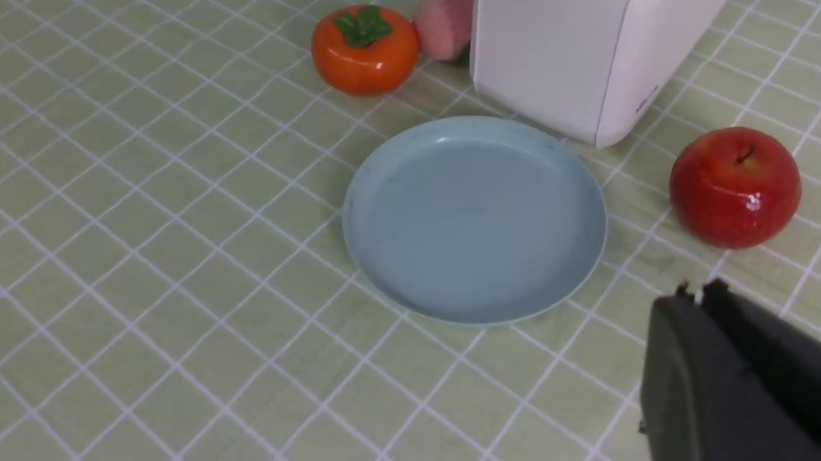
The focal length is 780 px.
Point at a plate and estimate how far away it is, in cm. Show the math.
Location: (476, 222)
Opposite edges: (343, 221), (607, 221)
Size in pixels = 607 - 343 = 264 px
Actual size ≈ 18.8 cm
Depth = focal length * actual size / size in pixels = 780 * 18.8 / 264 = 55.5 cm
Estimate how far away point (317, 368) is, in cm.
51.3
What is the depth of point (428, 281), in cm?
54.8
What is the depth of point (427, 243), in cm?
56.8
